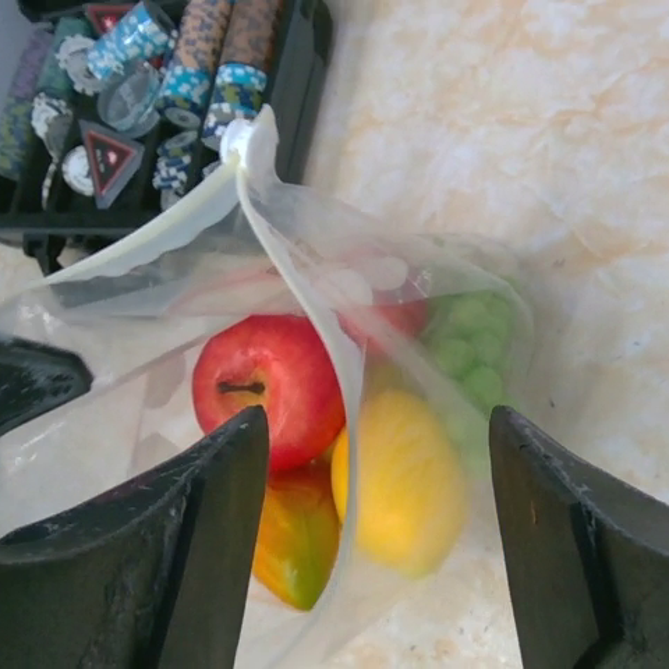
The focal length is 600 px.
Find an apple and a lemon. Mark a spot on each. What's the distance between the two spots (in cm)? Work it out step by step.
Apple: pixel (265, 365), depth ≈ 27.0 cm
Lemon: pixel (413, 488), depth ≈ 25.9 cm
Gap in the image plane ≈ 8.4 cm
Depth gap = 27.0 − 25.9 = 1.1 cm
Distance = √(gap in the image plane² + depth gap²) = √(8.4² + 1.1²) = 8.5 cm
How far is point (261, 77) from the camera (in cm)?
42.3
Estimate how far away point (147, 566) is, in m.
0.072
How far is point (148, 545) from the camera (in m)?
0.072
